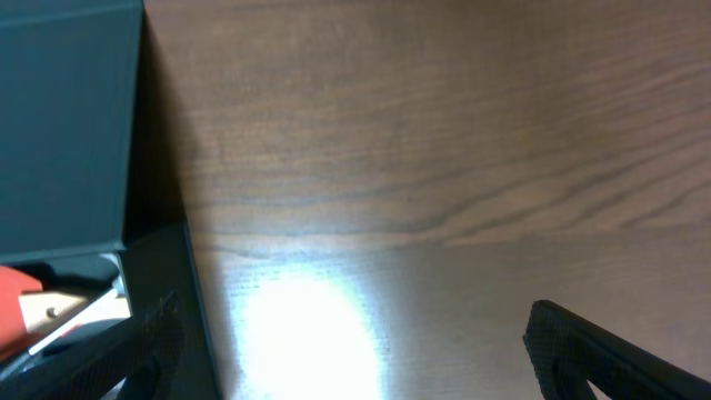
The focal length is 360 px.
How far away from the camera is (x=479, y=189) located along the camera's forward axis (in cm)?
28.7

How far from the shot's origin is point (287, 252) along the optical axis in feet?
0.98

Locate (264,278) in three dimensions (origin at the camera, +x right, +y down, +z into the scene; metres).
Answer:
(-0.073, 0.067, 0.303)

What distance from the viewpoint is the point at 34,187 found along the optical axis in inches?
9.13

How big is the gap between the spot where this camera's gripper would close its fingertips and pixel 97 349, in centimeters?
5.6

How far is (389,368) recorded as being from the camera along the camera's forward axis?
1.031 ft

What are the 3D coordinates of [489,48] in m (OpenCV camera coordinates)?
(0.103, -0.113, 0.269)

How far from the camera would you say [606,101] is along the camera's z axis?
0.27 metres

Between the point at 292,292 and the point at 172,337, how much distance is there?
218mm

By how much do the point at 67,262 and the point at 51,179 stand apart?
0.10m

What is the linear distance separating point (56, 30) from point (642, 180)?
1.534 ft

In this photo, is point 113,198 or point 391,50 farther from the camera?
point 391,50

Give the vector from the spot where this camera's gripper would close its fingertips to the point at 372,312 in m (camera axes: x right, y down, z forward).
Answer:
(0.018, 0.062, 0.211)

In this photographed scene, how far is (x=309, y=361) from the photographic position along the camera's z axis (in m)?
0.32

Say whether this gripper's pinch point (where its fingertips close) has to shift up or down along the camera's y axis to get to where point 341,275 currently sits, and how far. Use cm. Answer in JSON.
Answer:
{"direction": "down", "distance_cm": 2.9}

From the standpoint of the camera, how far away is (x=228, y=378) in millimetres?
319

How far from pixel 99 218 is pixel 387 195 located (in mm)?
197

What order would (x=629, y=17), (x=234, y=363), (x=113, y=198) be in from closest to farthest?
(x=113, y=198), (x=629, y=17), (x=234, y=363)

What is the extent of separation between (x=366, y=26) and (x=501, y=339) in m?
0.28

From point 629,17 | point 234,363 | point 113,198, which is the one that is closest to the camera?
point 113,198

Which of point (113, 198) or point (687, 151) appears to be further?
point (687, 151)

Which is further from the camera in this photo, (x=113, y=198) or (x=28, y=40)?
(x=28, y=40)

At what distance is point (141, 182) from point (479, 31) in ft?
0.95

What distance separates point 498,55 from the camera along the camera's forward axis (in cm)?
27.0

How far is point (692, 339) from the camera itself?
11.96 inches

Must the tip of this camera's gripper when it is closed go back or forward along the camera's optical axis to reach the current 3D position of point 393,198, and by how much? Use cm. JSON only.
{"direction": "forward", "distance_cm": 19.5}

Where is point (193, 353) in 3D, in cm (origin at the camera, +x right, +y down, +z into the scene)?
(-12.6, 12.4, 28.5)
